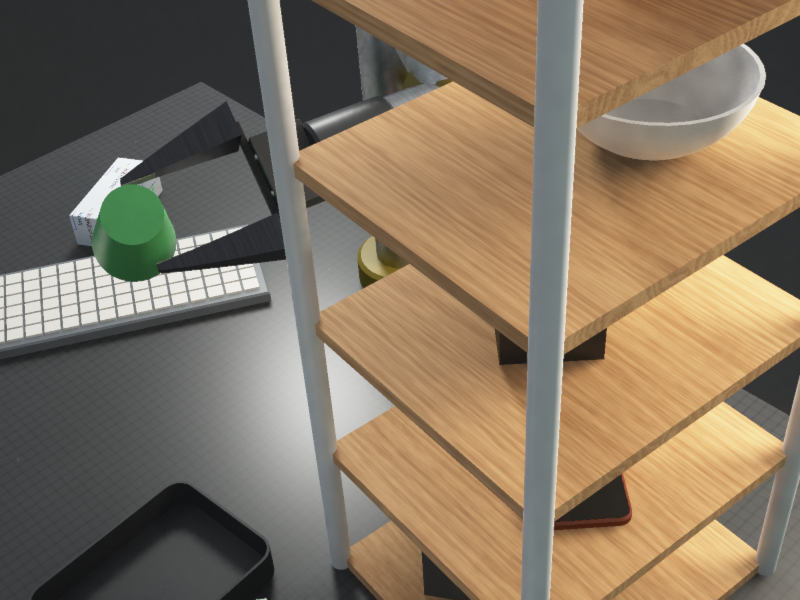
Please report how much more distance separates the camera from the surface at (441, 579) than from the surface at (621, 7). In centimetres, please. 35.6 centimetres
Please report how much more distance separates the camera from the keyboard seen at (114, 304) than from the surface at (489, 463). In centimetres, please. 53.5 centimetres
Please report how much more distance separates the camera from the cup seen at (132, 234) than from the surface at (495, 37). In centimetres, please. 36.3 centimetres
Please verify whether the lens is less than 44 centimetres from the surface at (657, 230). no
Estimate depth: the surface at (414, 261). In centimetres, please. 62.0 centimetres
